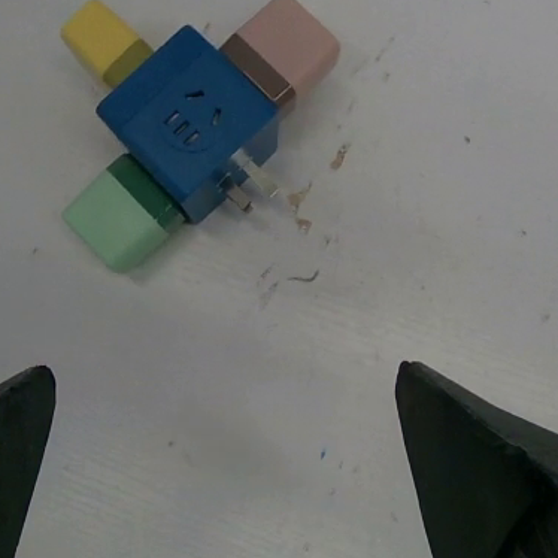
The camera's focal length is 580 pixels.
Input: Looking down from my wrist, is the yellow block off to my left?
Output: yep
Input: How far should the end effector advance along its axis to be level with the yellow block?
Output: 18.0 cm
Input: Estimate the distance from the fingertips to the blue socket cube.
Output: 14.5 cm
